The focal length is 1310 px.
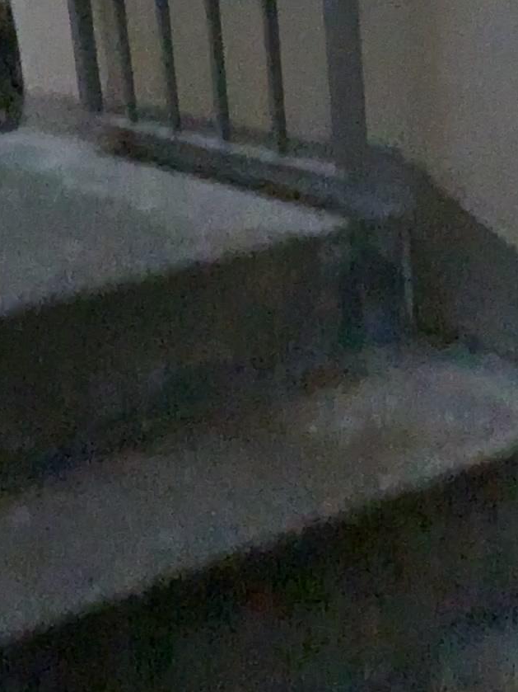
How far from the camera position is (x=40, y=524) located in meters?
1.21

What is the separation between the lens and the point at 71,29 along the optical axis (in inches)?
90.7

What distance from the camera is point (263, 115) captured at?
1.86 metres

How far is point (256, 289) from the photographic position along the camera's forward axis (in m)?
1.52

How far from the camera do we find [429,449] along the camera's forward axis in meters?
1.31

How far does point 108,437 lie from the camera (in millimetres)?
1393

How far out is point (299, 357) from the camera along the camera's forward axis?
1.56 metres

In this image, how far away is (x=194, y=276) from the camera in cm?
147

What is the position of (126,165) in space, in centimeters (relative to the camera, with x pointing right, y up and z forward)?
(-20, 27, 198)

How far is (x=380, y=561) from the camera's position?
1.28 metres
